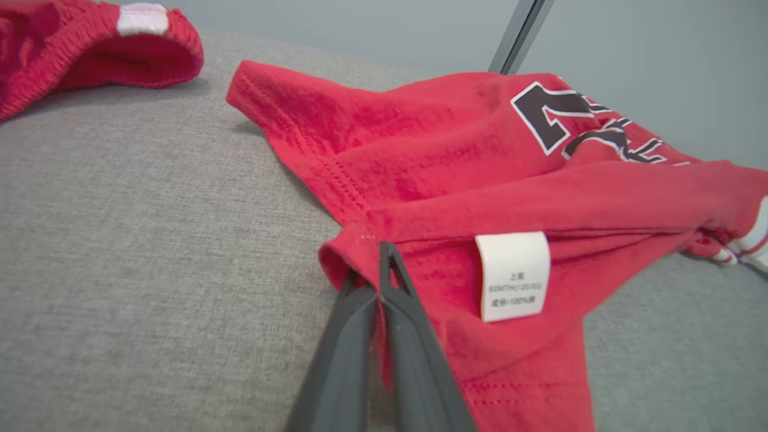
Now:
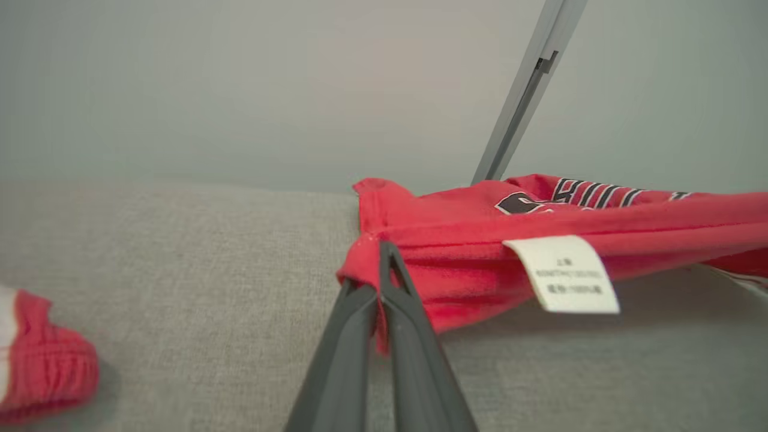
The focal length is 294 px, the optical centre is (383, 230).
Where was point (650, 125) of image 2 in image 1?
[657, 42]
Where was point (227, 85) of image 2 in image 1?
out of view
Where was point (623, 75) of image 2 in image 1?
out of view
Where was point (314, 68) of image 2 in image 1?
out of view
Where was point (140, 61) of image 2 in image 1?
out of view
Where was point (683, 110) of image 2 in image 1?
[691, 29]
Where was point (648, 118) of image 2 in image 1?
[656, 34]
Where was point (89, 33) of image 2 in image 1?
out of view
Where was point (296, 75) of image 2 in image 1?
out of view
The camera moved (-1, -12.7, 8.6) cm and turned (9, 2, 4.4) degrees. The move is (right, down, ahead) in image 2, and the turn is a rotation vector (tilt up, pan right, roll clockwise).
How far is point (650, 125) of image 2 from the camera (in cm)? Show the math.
Same point in image 1: (657, 42)
Lens distortion: too large to triangulate
Estimated depth ~ 54.8 cm
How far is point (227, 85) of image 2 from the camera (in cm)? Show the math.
Same point in image 1: out of view, so can't triangulate
Estimated depth ~ 42.1 cm
